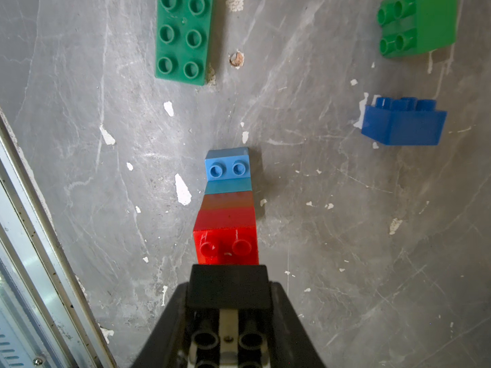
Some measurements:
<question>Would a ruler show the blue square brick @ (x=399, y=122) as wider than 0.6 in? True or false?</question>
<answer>True</answer>
